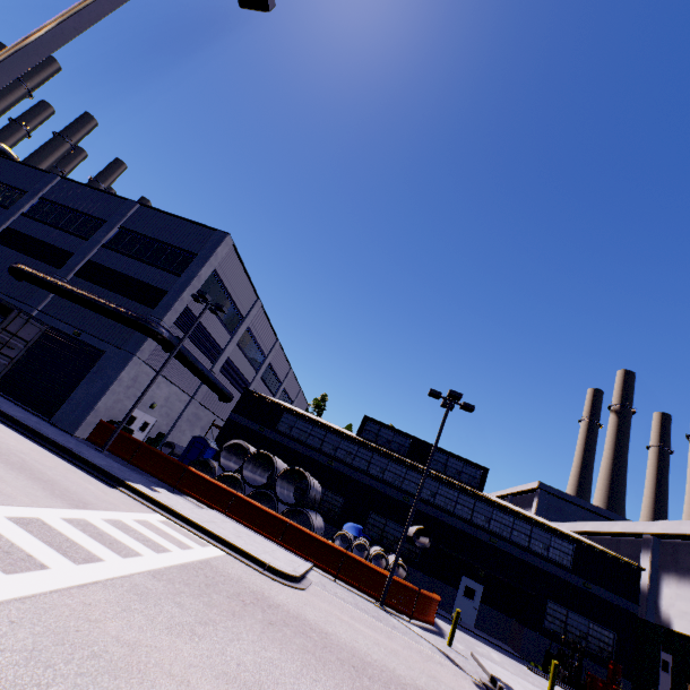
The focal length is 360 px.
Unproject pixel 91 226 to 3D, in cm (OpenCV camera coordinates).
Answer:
(-1846, -859, 2618)

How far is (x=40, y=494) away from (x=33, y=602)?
203 inches

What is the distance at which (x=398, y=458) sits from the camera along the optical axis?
2688cm

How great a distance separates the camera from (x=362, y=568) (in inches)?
652

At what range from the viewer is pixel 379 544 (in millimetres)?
24611

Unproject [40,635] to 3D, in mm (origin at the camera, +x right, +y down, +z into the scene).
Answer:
(-3670, 3490, 4399)

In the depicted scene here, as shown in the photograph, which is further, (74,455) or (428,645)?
(74,455)

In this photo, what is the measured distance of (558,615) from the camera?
22.6 metres

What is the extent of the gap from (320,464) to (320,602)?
15.0m

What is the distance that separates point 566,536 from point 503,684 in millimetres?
15412

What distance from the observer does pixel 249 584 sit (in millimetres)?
10257

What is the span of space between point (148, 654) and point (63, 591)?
1695mm

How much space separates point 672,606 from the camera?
21659 millimetres

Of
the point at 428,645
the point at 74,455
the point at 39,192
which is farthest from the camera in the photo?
the point at 39,192

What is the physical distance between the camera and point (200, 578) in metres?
8.82

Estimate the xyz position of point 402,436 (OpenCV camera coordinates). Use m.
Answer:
(4.83, 7.72, 30.81)

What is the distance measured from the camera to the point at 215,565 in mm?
10415

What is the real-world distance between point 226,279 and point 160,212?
6.81 m

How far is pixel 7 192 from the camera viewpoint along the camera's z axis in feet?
92.7

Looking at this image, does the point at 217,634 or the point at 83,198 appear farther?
the point at 83,198

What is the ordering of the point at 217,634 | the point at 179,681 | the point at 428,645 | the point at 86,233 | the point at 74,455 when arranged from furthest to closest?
the point at 86,233 > the point at 74,455 > the point at 428,645 > the point at 217,634 > the point at 179,681

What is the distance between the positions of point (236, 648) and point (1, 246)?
32.0 m

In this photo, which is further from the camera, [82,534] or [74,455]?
[74,455]
